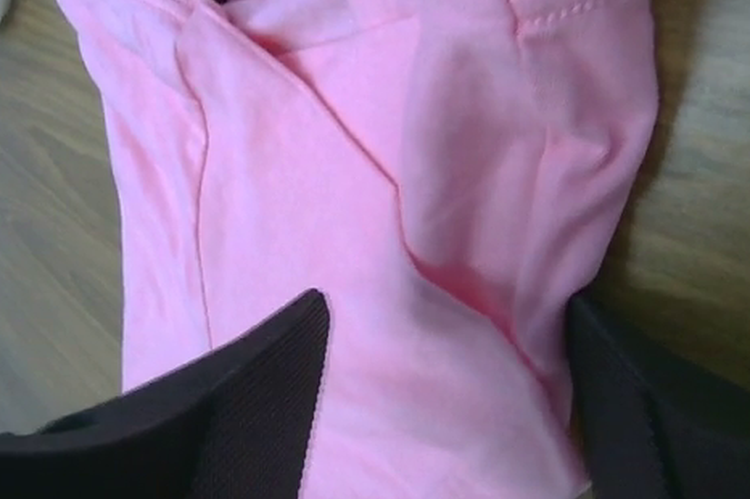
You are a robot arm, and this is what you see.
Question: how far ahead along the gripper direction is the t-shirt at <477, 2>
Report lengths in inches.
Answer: Roughly 0.8 in ahead of the tips.

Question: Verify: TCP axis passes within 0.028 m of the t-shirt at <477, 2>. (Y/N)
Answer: N

